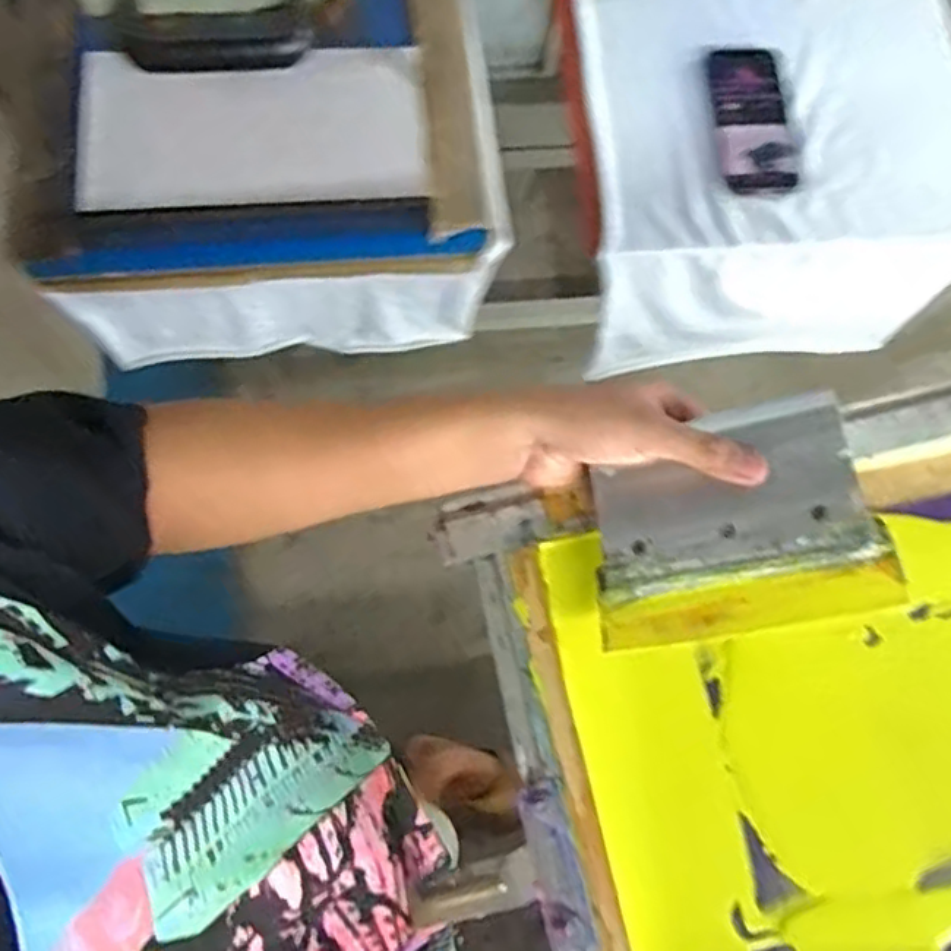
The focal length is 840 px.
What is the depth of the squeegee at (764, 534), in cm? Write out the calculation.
Edges: (598, 584), (886, 531)
Real size parallel to the image plane ≈ 16.1 cm
Apparent size = √((886 - 598)² + (584 - 531)²) = 293 px
Distance from the camera = focal length × real size / apparent size = 840 × 16.1 / 293 = 46.2 cm
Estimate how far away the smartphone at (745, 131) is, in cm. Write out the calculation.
Edges: (741, 48), (762, 195)
Real size parallel to the image plane ≈ 14.8 cm
Apparent size = √((762 - 741)² + (195 - 48)²) = 148 px
Distance from the camera = focal length × real size / apparent size = 840 × 14.8 / 148 = 84.0 cm
